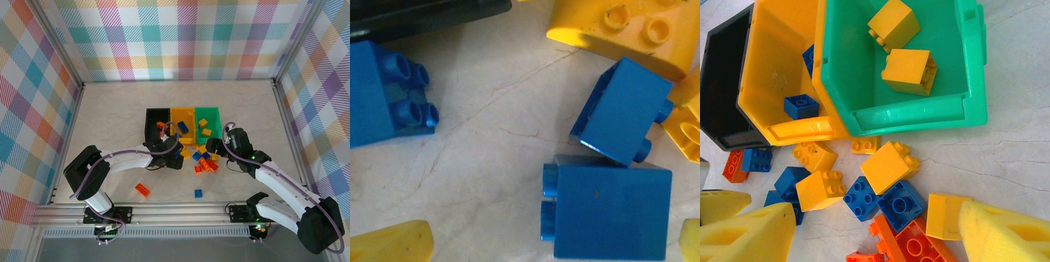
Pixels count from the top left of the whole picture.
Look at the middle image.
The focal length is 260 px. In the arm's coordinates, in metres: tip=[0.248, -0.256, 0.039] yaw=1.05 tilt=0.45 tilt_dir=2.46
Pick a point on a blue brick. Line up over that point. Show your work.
Blue brick: at (609, 215)
Going straight down, the gripper lands at: (555, 233)
Error right in the picture: about 0.017 m
Error up in the picture: about 0.009 m
Picture right, in the arm's axes = (cos(yaw), sin(yaw)) = (cos(1.05), sin(1.05)) = (0.498, 0.867)
Picture up, in the arm's axes = (-sin(yaw), cos(yaw)) = (-0.867, 0.498)
Move = error right * picture right + error up * picture up = 0.017 * (0.498, 0.867) + 0.009 * (-0.867, 0.498) = (0.001, 0.019) m
Goal = tip + move = (0.248, -0.256) + (0.001, 0.019) = (0.249, -0.237) m
Distance to move = sqrt(0.001^2 + 0.019^2) = 0.019 m
Lined up already (within 0.02 m)? 0.019 < 0.02, so yes
